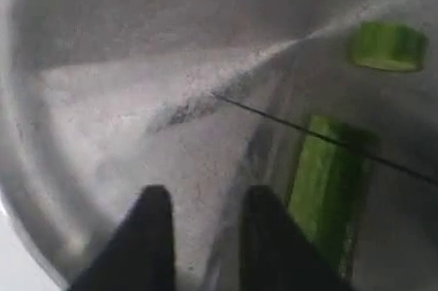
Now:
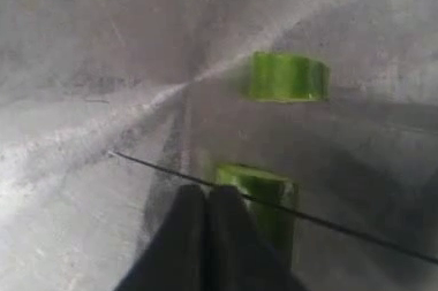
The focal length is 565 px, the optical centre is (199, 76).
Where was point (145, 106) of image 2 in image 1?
[262, 53]
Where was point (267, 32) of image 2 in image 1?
[377, 7]
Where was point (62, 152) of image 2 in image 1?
[190, 78]
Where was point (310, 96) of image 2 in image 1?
[406, 64]
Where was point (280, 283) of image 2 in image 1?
on the gripper
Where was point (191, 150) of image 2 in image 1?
[294, 96]
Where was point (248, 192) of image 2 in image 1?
[337, 134]
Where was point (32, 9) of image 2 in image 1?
out of view
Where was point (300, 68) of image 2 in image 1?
[401, 39]
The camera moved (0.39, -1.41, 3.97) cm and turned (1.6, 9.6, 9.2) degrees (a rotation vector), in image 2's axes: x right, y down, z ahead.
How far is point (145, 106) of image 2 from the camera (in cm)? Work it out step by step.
Same point in image 1: (262, 53)
Lens distortion: small
With the camera's turn undone = (262, 53) rotated by (-1.6, -9.6, -9.2) degrees = (164, 67)
Disparity in y = 67 − 106 = -39 px
Pixels from centre = 67 − 76 = -9 px
Depth = (focal length × move down − pixels from centre × move ahead) / disparity = (565 × (-1.41) − (-9) × 3.97) / (-39) = (-796.65 − (-35.73)) / (-39) = -760.92 / (-39) = 19.5 cm
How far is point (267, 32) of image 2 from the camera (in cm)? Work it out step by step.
Same point in image 1: (377, 7)
Lens distortion: small
With the camera's turn undone = (377, 7) rotated by (-1.6, -9.6, -9.2) degrees = (266, 6)
Disparity in y = 6 − 32 = -26 px
Pixels from centre = 6 − 76 = -70 px
Depth = (focal length × move down − pixels from centre × move ahead) / disparity = (565 × (-1.41) − (-70) × 3.97) / (-26) = (-796.65 − (-277.9)) / (-26) = -518.75 / (-26) = 20.0 cm
